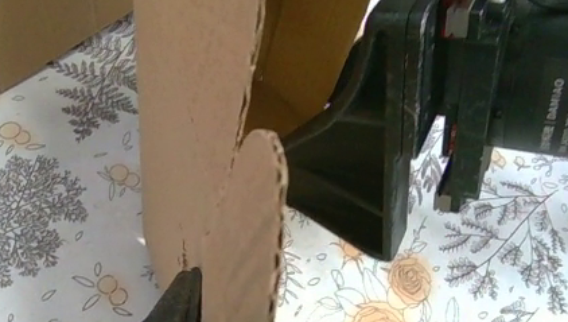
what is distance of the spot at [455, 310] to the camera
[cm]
Around 33.3 centimetres
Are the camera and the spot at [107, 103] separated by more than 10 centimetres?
Yes
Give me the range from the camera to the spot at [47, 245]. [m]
Around 0.266 metres
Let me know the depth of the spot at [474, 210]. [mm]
Around 373 millimetres
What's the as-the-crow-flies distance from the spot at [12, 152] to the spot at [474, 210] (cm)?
Around 27.3 centimetres
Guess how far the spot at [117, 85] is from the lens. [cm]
Around 32.3 centimetres
